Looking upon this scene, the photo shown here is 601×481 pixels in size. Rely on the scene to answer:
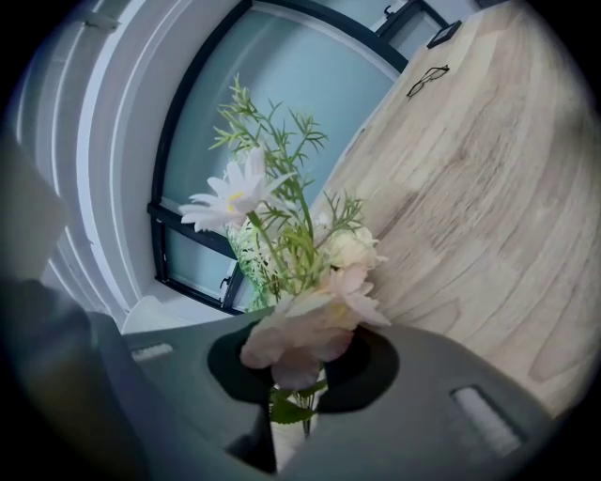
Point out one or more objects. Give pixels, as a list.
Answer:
- flowers (300, 282)

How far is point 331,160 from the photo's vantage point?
80.8cm

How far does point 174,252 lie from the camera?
1103 mm

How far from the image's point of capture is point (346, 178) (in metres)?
0.37

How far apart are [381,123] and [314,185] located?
616 millimetres

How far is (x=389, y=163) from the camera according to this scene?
0.21 metres

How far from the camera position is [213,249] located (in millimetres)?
1005

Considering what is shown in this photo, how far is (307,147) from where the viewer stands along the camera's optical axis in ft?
2.52

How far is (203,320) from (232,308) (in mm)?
367

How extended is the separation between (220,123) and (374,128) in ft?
2.86

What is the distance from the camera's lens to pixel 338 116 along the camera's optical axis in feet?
2.19

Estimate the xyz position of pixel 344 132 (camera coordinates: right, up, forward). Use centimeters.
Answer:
(25.4, 63.1, 72.0)

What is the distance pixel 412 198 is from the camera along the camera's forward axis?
0.14m

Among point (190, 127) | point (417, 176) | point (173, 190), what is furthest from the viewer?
point (173, 190)

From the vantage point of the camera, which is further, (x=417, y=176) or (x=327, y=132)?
(x=327, y=132)

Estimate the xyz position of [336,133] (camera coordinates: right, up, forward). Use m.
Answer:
(0.208, 0.622, 0.724)

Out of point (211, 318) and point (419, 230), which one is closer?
point (419, 230)

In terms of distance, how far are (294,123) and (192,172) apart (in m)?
0.76
